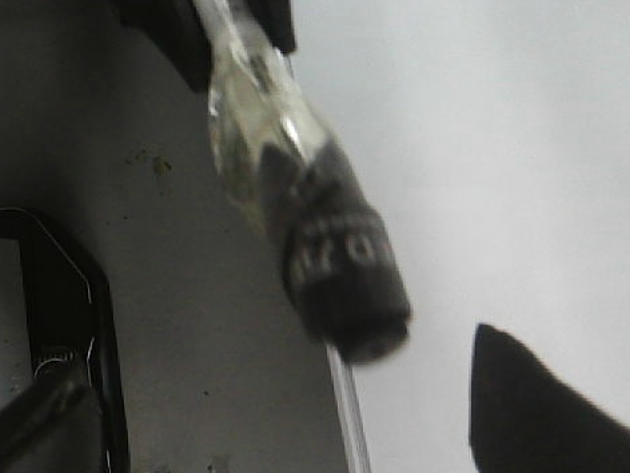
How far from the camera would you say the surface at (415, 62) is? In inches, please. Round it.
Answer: 15 inches
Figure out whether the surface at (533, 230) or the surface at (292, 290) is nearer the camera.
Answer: The surface at (292, 290)
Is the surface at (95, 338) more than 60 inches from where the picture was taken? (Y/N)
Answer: N
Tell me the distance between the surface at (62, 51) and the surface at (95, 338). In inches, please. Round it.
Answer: 20 inches
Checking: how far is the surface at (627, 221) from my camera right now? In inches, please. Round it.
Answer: 13 inches
